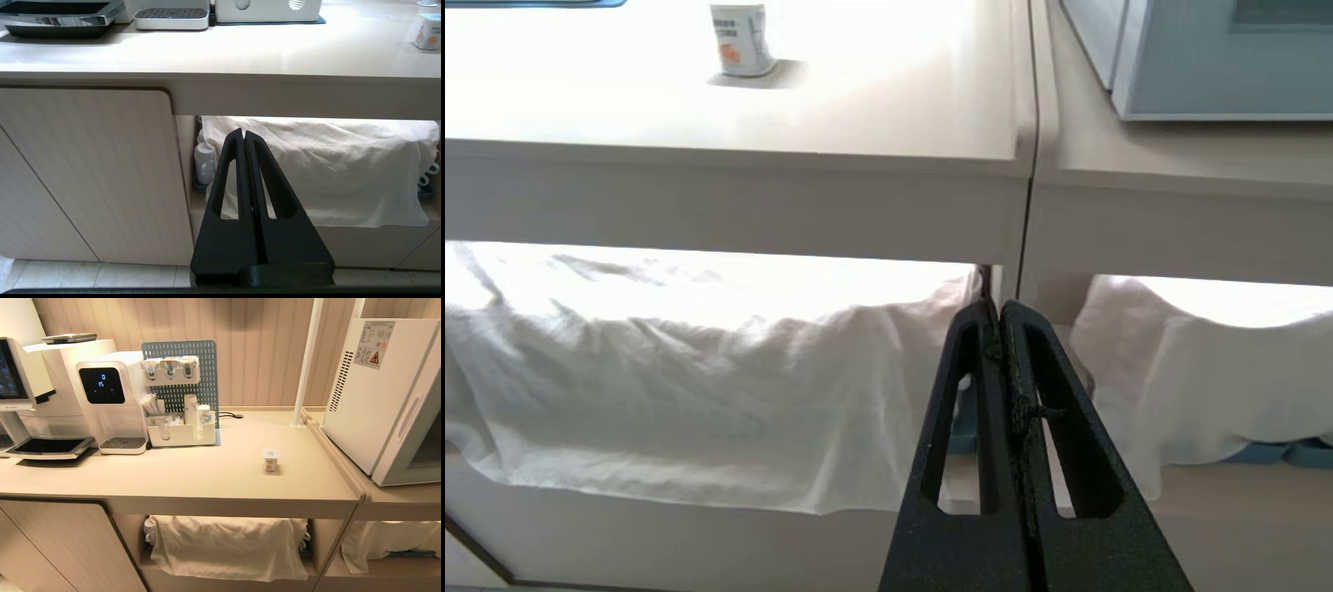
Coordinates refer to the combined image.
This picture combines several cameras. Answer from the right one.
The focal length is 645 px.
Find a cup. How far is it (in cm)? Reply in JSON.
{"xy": [740, 37], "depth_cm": 54.7}
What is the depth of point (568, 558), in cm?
106.2
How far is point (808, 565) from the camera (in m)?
1.014
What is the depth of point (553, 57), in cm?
59.7
